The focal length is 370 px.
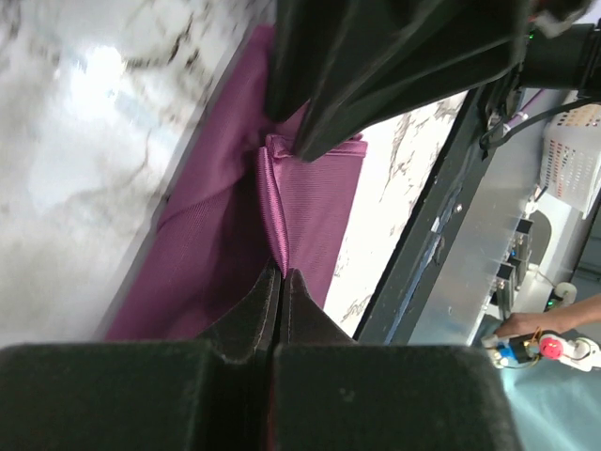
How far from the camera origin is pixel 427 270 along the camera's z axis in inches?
15.11

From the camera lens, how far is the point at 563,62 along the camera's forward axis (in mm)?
364

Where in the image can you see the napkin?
(283, 203)

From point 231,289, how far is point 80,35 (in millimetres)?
106

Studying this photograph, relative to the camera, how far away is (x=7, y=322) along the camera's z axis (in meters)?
0.103

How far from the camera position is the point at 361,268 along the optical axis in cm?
27.0

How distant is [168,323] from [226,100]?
0.088 meters

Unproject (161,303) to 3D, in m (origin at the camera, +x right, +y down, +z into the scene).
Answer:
(-0.054, 0.028, 0.139)

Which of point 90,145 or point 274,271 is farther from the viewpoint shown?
point 274,271

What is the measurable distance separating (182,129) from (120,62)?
2.8cm

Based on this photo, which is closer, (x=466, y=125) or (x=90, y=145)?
(x=90, y=145)

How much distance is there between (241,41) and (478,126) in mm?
323

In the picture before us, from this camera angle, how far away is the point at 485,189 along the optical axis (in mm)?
481

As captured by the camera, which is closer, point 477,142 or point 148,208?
point 148,208

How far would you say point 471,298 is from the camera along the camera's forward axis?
0.630m

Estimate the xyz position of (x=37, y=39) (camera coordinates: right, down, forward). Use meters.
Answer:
(-0.066, -0.047, 0.090)

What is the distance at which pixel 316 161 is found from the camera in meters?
0.167

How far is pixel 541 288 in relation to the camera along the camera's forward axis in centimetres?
94.6
